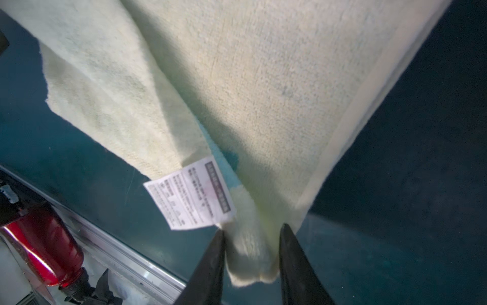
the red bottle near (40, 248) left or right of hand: left
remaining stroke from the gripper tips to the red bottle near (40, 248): 8.6 centimetres
